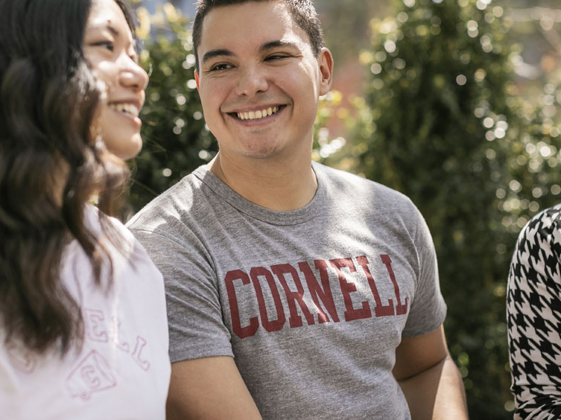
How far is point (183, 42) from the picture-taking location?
3.43 meters

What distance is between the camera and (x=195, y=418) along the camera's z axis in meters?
2.07

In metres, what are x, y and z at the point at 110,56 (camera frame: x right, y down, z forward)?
(-0.41, -0.37, 1.82)

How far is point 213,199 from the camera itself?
2.43 m

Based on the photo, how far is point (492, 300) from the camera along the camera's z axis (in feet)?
13.8

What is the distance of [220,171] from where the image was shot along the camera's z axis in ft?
8.28

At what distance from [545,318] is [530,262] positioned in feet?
0.65

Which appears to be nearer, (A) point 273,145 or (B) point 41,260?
(B) point 41,260

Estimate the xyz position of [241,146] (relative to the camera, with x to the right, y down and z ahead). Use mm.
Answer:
(-124, -205, 2415)

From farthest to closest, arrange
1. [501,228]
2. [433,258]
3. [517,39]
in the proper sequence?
[517,39], [501,228], [433,258]

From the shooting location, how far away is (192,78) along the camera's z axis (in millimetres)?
3291

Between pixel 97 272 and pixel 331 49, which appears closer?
pixel 97 272

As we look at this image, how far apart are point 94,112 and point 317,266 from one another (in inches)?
37.9

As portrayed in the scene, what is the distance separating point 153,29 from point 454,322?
2273 millimetres

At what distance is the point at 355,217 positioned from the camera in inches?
102

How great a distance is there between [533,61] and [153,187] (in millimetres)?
14117

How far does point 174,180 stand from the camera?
3128 millimetres

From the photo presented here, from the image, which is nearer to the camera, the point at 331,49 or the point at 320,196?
the point at 320,196

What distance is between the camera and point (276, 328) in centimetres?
224

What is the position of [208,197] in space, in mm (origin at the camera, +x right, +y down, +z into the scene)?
(-230, -40, 2435)

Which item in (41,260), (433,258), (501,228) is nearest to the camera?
(41,260)

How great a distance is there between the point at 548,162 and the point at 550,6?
9.30 metres

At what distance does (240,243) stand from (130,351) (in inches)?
26.9
